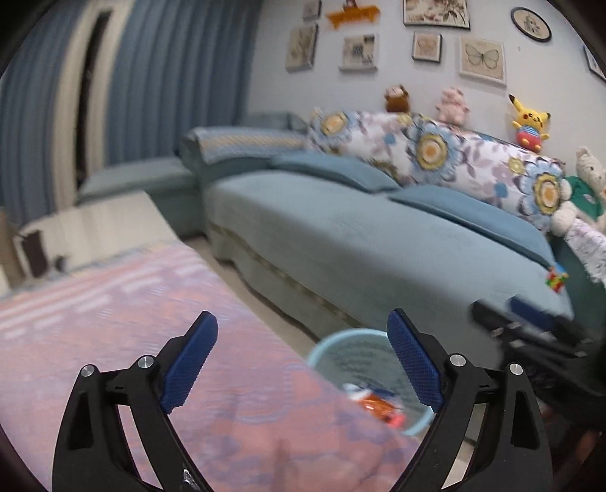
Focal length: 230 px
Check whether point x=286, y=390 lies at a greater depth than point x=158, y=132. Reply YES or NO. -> NO
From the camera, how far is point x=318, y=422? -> roughly 17.1 centimeters
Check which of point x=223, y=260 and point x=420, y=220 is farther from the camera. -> point x=223, y=260
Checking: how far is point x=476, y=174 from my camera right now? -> roughly 69.0 centimeters
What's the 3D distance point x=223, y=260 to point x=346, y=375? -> roughly 83.6 centimeters
